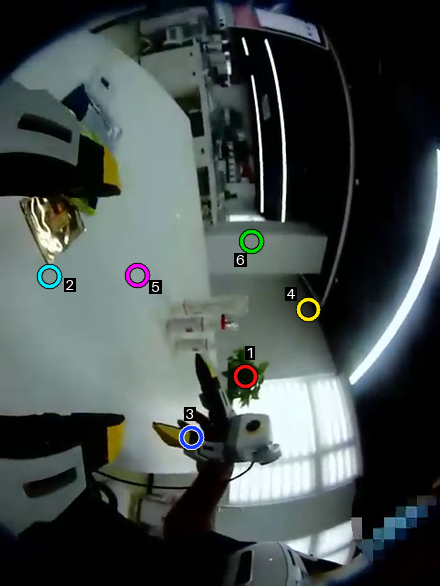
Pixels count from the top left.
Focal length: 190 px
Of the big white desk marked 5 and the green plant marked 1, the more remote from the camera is the green plant.
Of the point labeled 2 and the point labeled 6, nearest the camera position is the point labeled 2.
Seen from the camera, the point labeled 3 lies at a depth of 20.3 cm.
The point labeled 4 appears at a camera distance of 340.7 cm.
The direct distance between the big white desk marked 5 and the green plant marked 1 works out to 92.6 cm.
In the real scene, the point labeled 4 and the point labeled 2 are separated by 388.1 cm, point to point.
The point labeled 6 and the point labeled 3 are 285.7 cm apart.
